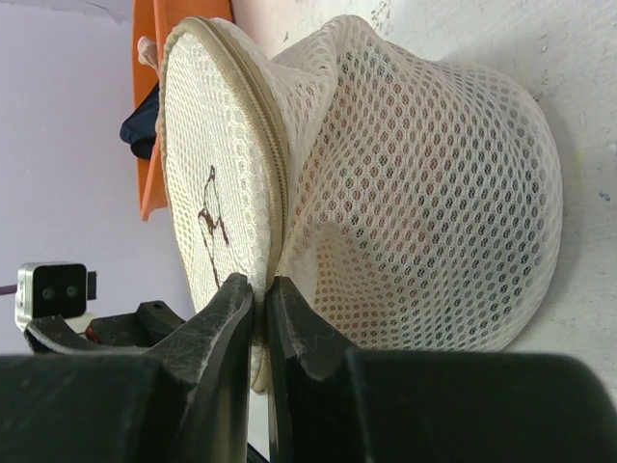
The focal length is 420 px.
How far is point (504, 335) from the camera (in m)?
0.168
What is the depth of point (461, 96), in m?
0.154
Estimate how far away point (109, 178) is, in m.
0.790
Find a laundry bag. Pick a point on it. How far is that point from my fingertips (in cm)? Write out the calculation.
Where the fingertips would meet: pixel (259, 282), depth: about 14.9 cm
Laundry bag: pixel (362, 166), depth: about 14.1 cm
Forward = object depth - fingertip depth = 14.1 - 14.9 = -0.8 cm
Right of the fingertips: about 3.5 cm
Down from the fingertips: about -4.0 cm
Straight-line distance = sqrt(forward^2 + right^2 + down^2) = sqrt((-0.8)^2 + 3.5^2 + (-4.0)^2) = 5.4 cm
